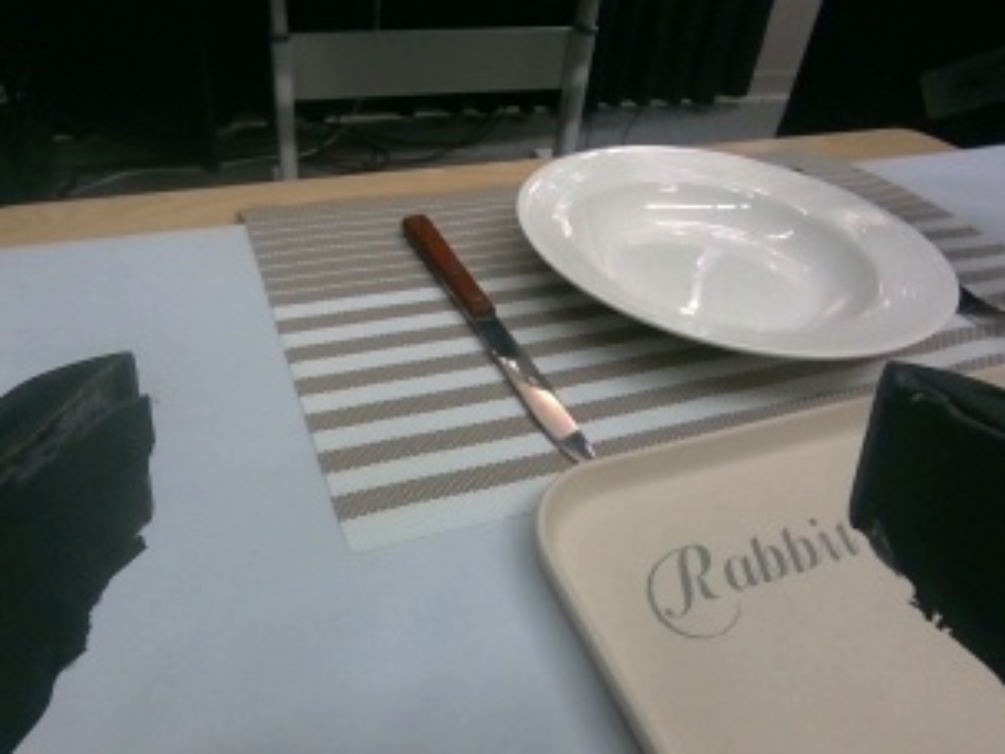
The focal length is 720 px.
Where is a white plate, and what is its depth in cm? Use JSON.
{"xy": [712, 243], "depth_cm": 40.9}
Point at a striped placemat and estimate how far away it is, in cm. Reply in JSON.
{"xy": [441, 464], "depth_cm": 27.1}
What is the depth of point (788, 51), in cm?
268.9
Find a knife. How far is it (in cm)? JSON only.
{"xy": [527, 381], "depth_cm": 30.8}
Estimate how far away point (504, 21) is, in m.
2.14
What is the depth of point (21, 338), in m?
0.32
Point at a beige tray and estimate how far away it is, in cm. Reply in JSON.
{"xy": [765, 649], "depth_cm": 21.6}
